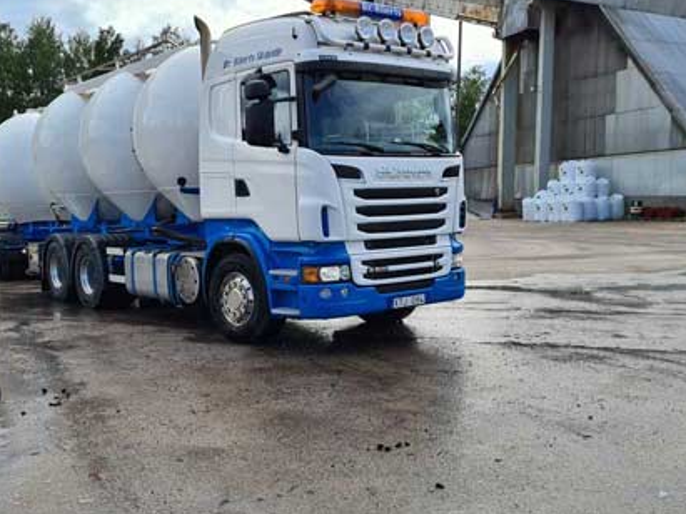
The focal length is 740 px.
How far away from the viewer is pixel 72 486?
414 centimetres

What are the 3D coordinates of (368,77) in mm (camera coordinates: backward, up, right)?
(-7583, 1817, 248)

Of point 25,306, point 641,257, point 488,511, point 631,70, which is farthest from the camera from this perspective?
point 631,70

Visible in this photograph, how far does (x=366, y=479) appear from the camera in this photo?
4262mm

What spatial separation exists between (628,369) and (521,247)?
14526mm

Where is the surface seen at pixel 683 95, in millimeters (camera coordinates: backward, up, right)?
(-30746, 6441, 13587)

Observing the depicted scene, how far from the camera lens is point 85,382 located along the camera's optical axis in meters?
6.49

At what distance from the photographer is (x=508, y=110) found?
39.9 meters

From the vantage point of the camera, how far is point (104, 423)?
5298 mm

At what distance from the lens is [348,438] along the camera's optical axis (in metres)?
5.00

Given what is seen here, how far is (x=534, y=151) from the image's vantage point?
3798 cm

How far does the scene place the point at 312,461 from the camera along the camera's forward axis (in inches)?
179

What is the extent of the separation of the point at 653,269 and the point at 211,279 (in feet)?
33.4

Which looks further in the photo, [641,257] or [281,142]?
[641,257]

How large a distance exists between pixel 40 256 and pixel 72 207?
1.58 meters

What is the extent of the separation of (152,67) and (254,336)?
4.34 m

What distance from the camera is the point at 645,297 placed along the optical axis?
11.4 meters

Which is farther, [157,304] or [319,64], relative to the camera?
[157,304]

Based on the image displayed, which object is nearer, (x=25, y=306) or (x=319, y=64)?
(x=319, y=64)

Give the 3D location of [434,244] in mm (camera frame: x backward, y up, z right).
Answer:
(-8052, 133, 979)

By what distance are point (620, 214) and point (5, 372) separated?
3018cm

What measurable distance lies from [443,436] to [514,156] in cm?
3666

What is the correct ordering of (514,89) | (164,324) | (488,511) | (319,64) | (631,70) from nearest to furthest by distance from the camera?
(488,511)
(319,64)
(164,324)
(631,70)
(514,89)
